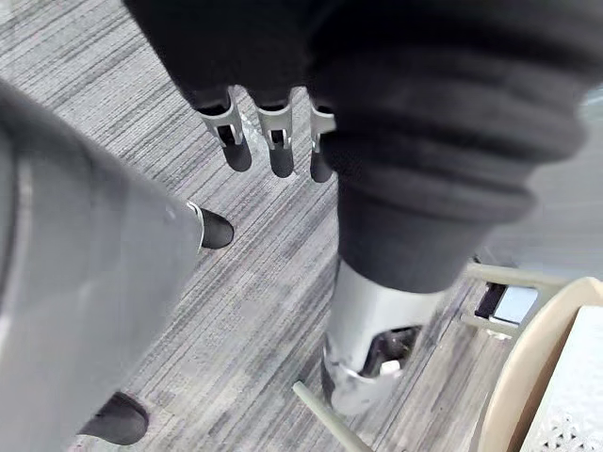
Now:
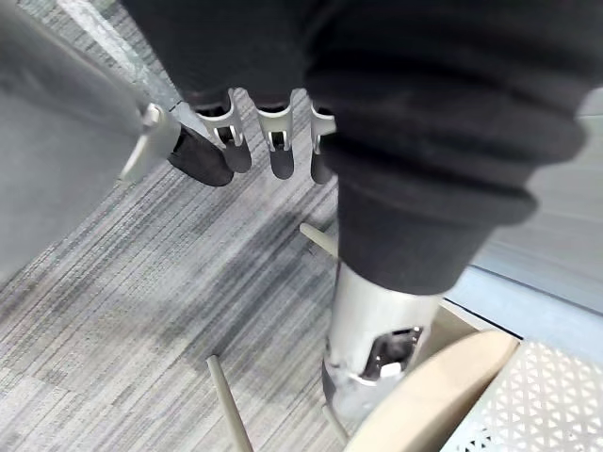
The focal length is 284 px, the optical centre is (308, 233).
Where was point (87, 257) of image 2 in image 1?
[204, 279]
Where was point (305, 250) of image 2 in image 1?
hidden
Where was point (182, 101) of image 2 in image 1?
hidden
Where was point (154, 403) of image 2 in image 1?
[246, 434]
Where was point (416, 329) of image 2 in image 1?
on the gripper
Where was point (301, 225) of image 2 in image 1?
hidden
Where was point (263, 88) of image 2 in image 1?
on the gripper
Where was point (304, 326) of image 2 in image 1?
hidden
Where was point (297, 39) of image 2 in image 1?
on the gripper
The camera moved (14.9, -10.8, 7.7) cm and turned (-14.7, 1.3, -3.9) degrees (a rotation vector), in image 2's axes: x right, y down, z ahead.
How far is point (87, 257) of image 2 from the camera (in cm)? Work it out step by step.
Match in image 1: (204, 279)
Lens distortion: small
Corrected for the turn = (204, 279) rotated by (14.7, -1.3, 3.9) degrees = (197, 198)
Parallax in x = 197 - 87 = 110 px
Pixels from centre = 197 - 308 = -111 px
Depth = (focal length * move right - pixels from centre * move ahead) / parallax = (284 * 14.9 - (-111) * 7.7) / 110 = (4231.6 - (-854.7)) / 110 = 5086.3 / 110 = 46.2 cm
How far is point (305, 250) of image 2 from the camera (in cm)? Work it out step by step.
Match in image 1: hidden, so can't triangulate
Estimated depth ~ 63.9 cm
